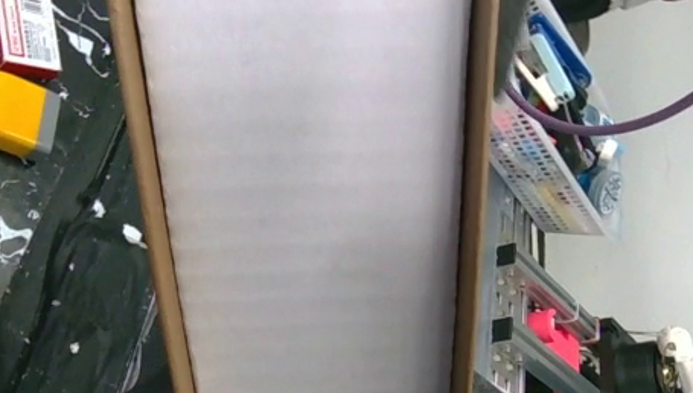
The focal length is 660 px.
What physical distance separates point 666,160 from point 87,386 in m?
2.576

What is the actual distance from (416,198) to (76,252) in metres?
0.390

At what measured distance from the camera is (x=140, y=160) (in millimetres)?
82

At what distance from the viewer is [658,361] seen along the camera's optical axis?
0.966m

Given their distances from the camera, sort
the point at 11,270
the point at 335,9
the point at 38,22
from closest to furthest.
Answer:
the point at 335,9
the point at 11,270
the point at 38,22

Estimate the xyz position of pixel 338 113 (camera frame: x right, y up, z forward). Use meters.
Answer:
(-0.001, 0.010, 0.081)

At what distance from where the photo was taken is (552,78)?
94.6 centimetres

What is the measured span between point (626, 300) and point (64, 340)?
2.435m

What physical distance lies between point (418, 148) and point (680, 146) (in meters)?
2.770

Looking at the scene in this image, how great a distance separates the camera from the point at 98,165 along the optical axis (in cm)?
45.9

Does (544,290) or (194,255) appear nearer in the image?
(194,255)

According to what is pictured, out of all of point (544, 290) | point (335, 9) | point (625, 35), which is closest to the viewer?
point (335, 9)

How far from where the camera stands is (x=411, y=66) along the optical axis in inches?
3.11

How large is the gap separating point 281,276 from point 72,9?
45.4 centimetres

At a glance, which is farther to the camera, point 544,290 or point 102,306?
point 544,290

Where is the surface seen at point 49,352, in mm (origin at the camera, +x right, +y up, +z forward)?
(-182, -95, 391)

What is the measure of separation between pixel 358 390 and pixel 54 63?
1.342ft

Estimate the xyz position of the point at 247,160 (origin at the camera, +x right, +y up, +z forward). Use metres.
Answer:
(-0.012, 0.004, 0.083)

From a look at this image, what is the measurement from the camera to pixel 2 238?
0.389 metres

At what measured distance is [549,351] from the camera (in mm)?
887

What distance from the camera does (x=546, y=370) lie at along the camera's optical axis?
2.886 ft

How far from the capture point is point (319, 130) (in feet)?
0.268

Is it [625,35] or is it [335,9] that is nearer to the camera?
[335,9]
